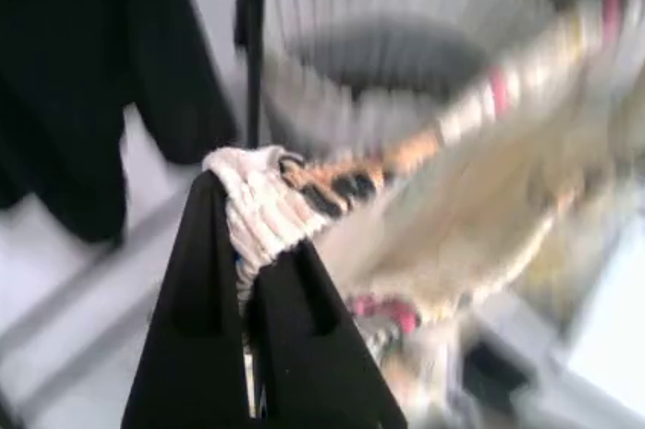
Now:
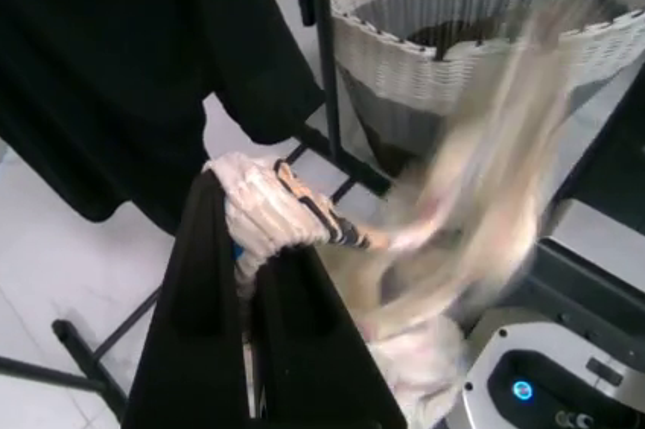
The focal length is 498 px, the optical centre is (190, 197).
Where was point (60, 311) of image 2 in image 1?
out of view
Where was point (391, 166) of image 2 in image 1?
hidden
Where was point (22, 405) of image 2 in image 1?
out of view
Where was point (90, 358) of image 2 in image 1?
out of view
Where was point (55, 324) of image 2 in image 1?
out of view
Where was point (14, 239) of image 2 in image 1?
out of view
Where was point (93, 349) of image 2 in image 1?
out of view
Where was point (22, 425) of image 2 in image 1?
out of view
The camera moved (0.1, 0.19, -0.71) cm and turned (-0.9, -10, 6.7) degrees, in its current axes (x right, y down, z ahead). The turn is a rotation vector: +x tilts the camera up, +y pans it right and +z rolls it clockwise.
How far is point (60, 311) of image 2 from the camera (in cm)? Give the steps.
Match in image 1: out of view, so can't triangulate
Estimated depth ≈ 113.3 cm
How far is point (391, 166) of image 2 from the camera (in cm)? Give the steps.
Match in image 1: hidden, so can't triangulate
Estimated depth ≈ 101.6 cm
